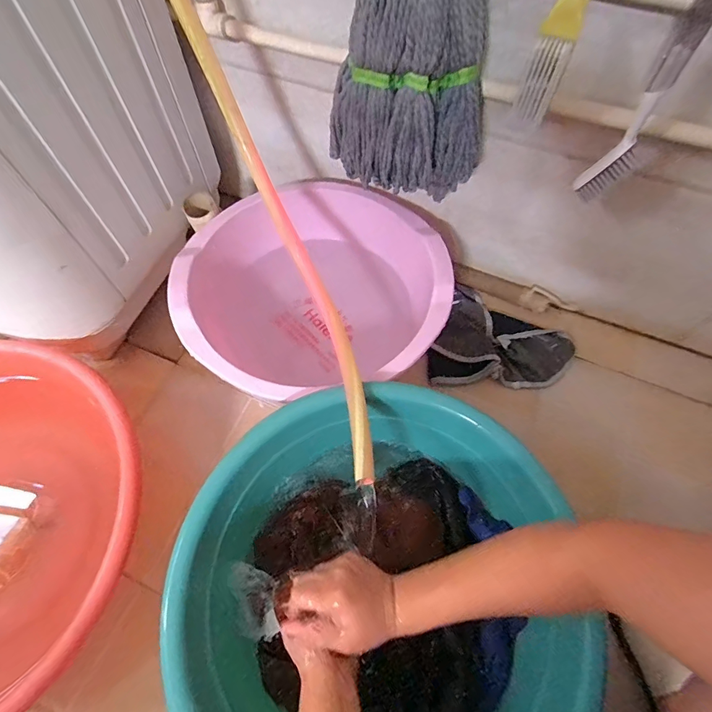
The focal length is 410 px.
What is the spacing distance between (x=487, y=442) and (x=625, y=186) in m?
0.394

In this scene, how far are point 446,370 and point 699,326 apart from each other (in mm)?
455

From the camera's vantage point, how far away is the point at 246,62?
2.110 feet

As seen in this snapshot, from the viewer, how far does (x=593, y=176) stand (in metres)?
0.483

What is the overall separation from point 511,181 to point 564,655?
591mm

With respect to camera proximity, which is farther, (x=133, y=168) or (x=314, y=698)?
(x=133, y=168)

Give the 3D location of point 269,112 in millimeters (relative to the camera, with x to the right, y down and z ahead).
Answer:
(-149, -417, 701)

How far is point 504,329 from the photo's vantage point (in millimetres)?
752

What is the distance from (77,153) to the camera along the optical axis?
0.475 m

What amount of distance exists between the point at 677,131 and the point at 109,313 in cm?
76.0

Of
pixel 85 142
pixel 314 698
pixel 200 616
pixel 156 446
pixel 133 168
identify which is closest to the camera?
pixel 314 698

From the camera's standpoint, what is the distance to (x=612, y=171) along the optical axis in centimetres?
47.8

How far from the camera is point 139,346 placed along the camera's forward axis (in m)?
0.716

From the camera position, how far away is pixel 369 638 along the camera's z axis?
14.88 inches

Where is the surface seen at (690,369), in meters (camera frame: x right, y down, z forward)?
(0.606, 0.024, 0.741)

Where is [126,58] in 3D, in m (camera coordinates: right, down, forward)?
(-0.276, -0.358, 0.492)

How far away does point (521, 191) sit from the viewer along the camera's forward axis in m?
0.607

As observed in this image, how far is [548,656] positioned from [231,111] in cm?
71.2

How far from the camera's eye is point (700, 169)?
493 mm

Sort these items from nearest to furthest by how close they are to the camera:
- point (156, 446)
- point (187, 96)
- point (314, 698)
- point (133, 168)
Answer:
point (314, 698) < point (133, 168) < point (187, 96) < point (156, 446)

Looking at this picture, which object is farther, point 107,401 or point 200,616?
point 107,401

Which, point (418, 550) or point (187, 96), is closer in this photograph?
point (418, 550)

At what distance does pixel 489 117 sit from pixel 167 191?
477 mm
